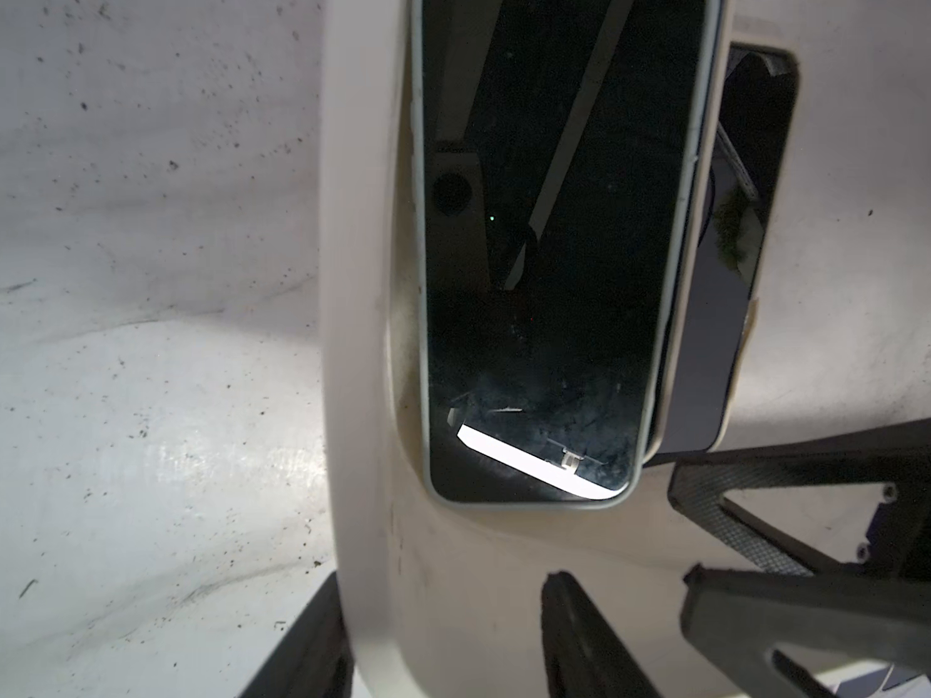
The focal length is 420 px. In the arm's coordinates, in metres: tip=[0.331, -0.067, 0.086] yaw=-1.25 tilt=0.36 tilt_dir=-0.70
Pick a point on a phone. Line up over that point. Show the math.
Phone: at (560, 79)
Where the gripper would land: (400, 445)
Gap right in the picture ≈ 0.040 m
Gap up in the picture ≈ 0.109 m
Picture right, in the arm's axes = (cos(yaw), sin(yaw)) = (cos(-1.25), sin(-1.25)) = (0.315, -0.949)
Picture up, in the arm's axes = (-sin(yaw), cos(yaw)) = (0.949, 0.315)
Move = gap right × picture right + gap up × picture up = 0.040 × (0.315, -0.949) + 0.109 × (0.949, 0.315) = (0.116, -0.004) m
Goal = tip + move = (0.331, -0.067) + (0.116, -0.004) = (0.447, -0.071) m
Distance to move = √(0.116² + (-0.004)²) = 0.116 m
Lined up already (within 0.02 m)? 0.116 ≥ 0.02, so no
